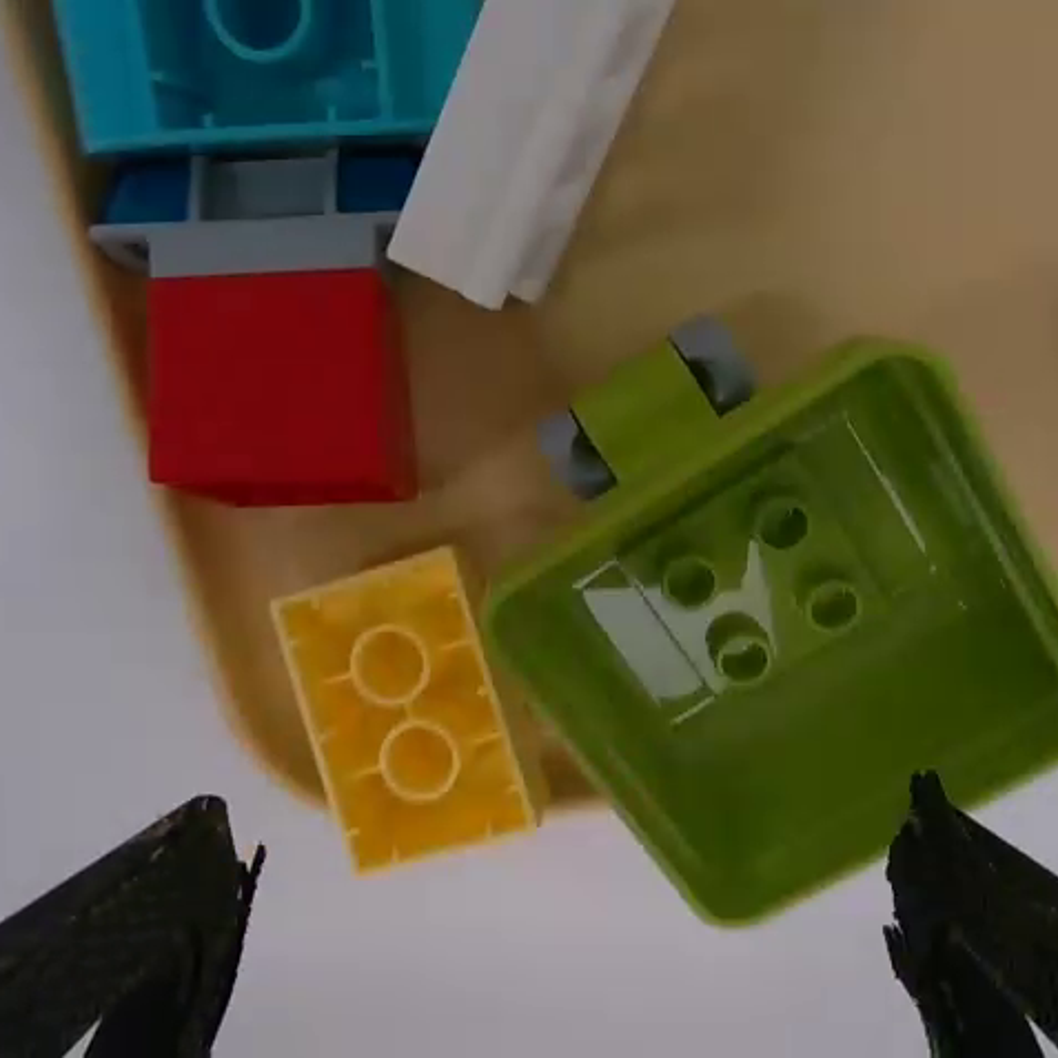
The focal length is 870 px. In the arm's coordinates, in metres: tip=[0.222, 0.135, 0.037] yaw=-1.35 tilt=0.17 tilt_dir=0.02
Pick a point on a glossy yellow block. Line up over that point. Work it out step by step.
Glossy yellow block: pixel (426, 775)
Where the gripper would land: (550, 685)
Gap right in the picture ≈ -0.020 m
Gap up in the picture ≈ -0.016 m
Picture right, in the arm's axes = (cos(yaw), sin(yaw)) = (cos(-1.35), sin(-1.35)) = (0.219, -0.976)
Picture up, in the arm's axes = (-sin(yaw), cos(yaw)) = (0.976, 0.219)
Move = gap right × picture right + gap up × picture up = -0.020 × (0.219, -0.976) + (-0.016) × (0.976, 0.219) = (-0.020, 0.016) m
New position = tip + move = (0.222, 0.135) + (-0.020, 0.016) = (0.202, 0.151) m
Distance to move = √((-0.020)² + 0.016²) = 0.026 m
Lined up before the move (within 0.02 m)? 0.026 ≥ 0.02, so no
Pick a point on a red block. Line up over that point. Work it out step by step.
Red block: pixel (278, 402)
Where the gripper would land: (550, 685)
Gap right in the picture ≈ -0.037 m
Gap up in the picture ≈ 0.043 m
Picture right, in the arm's axes = (cos(yaw), sin(yaw)) = (cos(-1.35), sin(-1.35)) = (0.219, -0.976)
Picture up, in the arm's axes = (-sin(yaw), cos(yaw)) = (0.976, 0.219)
Move = gap right × picture right + gap up × picture up = -0.037 × (0.219, -0.976) + 0.043 × (0.976, 0.219) = (0.034, 0.046) m
New position = tip + move = (0.222, 0.135) + (0.034, 0.046) = (0.256, 0.181) m
Distance to move = √(0.034² + 0.046²) = 0.057 m
Lined up before the move (within 0.02 m)? 0.057 ≥ 0.02, so no
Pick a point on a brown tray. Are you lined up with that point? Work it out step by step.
Brown tray: pixel (992, 180)
Where the gripper would land: (550, 685)
Gap right in the picture ≈ 0.071 m
Gap up in the picture ≈ 0.074 m
Picture right, in the arm's axes = (cos(yaw), sin(yaw)) = (cos(-1.35), sin(-1.35)) = (0.219, -0.976)
Picture up, in the arm's axes = (-sin(yaw), cos(yaw)) = (0.976, 0.219)
Move = gap right × picture right + gap up × picture up = 0.071 × (0.219, -0.976) + 0.074 × (0.976, 0.219) = (0.088, -0.053) m
New position = tip + move = (0.222, 0.135) + (0.088, -0.053) = (0.310, 0.082) m
Distance to move = √(0.088² + (-0.053)²) = 0.103 m
Lined up (within 0.02 m)? 0.103 ≥ 0.02, so no
